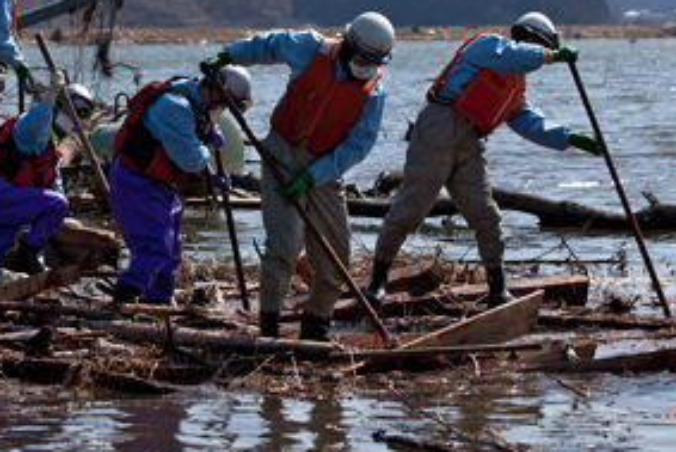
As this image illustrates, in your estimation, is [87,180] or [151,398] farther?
[87,180]

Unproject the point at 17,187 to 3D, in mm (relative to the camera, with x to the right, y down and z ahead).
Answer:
(-2328, -277, 11125)

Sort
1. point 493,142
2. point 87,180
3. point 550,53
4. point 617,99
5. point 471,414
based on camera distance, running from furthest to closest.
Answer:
1. point 617,99
2. point 493,142
3. point 87,180
4. point 550,53
5. point 471,414

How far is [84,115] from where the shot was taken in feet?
48.8

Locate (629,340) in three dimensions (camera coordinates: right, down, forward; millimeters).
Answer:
(1820, 718, 9983)

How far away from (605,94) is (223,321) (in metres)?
49.0

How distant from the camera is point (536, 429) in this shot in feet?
26.1

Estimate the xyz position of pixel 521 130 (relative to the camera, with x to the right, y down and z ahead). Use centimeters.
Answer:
(126, -66, 1083)

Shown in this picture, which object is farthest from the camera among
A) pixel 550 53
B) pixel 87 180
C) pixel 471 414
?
pixel 87 180

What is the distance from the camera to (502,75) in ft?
34.2

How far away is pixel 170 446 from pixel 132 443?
19 centimetres

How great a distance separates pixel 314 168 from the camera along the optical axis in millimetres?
9002

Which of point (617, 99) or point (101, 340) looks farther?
point (617, 99)

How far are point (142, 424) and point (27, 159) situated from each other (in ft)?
12.6

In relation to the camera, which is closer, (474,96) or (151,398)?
(151,398)

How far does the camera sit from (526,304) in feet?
31.6

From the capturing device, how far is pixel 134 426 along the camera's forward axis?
7786 mm

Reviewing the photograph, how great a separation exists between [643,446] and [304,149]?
269 cm

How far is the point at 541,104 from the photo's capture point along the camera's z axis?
53.2 meters

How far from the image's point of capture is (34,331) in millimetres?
9155

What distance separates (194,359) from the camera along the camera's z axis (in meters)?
9.00

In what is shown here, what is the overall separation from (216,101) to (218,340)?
1772 millimetres

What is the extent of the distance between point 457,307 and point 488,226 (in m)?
0.60
